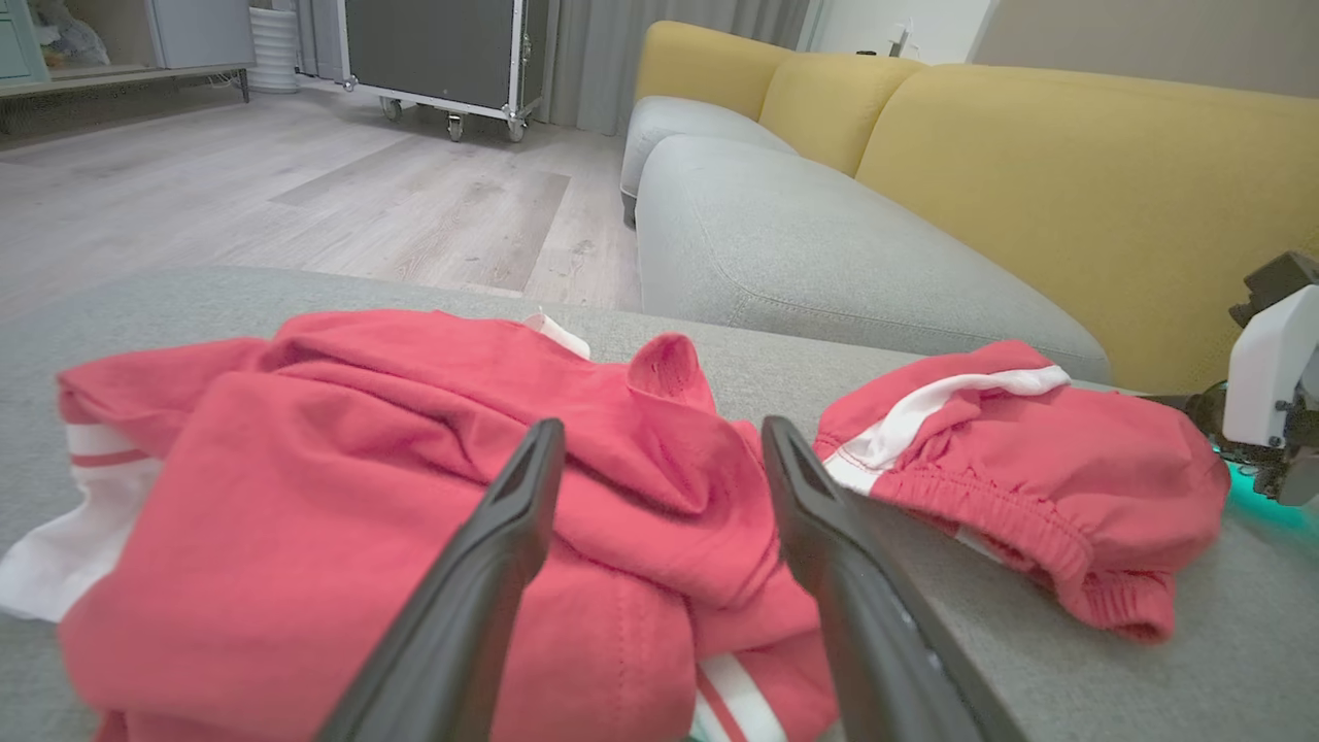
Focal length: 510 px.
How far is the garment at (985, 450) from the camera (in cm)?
18.6
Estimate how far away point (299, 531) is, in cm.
10.4
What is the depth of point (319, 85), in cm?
266.4
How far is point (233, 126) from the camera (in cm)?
174.7
